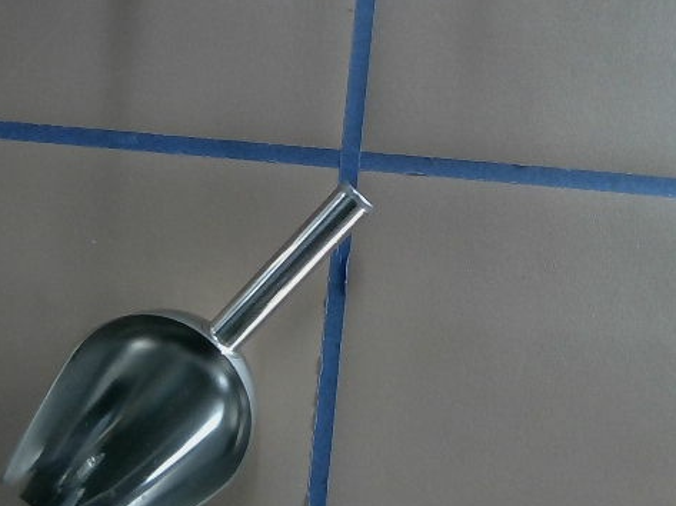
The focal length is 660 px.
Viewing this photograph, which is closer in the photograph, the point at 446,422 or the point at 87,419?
the point at 87,419

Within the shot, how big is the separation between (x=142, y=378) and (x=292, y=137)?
5.74 inches

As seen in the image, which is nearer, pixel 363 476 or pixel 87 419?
pixel 87 419

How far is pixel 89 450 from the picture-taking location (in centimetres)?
32.3

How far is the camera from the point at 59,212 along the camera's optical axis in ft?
1.152

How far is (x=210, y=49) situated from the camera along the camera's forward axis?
0.352m

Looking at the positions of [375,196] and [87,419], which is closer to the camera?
[87,419]

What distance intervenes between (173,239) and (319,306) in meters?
0.087

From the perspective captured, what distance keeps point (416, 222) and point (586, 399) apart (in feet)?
0.417

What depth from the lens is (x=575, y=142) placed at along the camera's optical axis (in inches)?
13.95

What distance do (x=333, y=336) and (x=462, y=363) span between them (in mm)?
69

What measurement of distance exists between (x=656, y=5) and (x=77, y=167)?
320 mm

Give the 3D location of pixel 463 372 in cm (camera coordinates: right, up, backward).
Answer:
(6.6, -6.3, -35.4)

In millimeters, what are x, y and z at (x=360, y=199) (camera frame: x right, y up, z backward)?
(10, 24, -295)

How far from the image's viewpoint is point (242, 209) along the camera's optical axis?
353 millimetres

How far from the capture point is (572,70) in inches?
13.94

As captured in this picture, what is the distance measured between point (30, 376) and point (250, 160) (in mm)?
168

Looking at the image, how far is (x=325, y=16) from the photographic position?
0.353 m

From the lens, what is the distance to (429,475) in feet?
1.161

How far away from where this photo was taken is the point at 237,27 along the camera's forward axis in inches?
13.86

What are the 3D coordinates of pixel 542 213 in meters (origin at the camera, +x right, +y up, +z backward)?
(0.107, 0.021, -0.354)
